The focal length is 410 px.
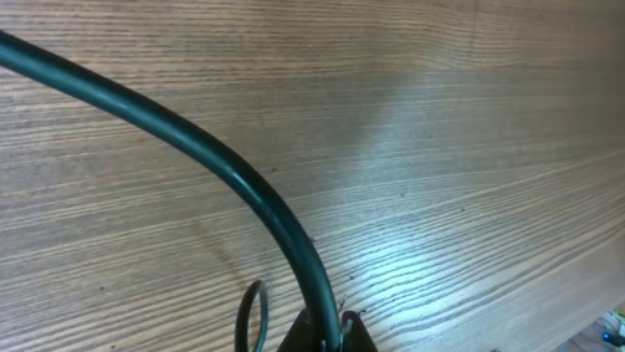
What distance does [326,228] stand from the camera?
1.017 ft

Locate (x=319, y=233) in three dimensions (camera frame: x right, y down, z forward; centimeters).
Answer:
(0.6, 4.4, 30.8)

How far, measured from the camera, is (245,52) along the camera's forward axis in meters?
0.253

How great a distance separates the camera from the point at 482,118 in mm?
369

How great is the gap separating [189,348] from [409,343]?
218 millimetres

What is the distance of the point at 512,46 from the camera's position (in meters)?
0.368

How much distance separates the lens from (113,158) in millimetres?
230

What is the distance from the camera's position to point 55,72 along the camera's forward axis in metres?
0.073

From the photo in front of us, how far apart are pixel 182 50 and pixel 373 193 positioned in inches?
6.90

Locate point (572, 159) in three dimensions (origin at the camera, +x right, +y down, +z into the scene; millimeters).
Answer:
(309, -19, 461)

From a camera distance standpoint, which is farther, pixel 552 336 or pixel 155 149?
pixel 552 336

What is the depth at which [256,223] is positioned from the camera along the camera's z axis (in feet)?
0.921

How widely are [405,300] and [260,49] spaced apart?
0.845ft

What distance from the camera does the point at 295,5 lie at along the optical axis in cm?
26.1

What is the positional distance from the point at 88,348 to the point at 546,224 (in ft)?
1.546

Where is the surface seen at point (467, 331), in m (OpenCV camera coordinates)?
(0.173, 0.173, 0.434)

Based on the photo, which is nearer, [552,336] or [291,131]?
[291,131]

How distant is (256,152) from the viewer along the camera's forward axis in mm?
270

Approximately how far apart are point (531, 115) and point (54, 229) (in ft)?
1.370

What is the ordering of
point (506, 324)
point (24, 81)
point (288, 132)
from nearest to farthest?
1. point (24, 81)
2. point (288, 132)
3. point (506, 324)

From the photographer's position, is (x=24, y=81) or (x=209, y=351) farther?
(x=209, y=351)

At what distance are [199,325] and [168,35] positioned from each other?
186 mm

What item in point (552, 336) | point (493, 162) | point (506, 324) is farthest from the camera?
point (552, 336)
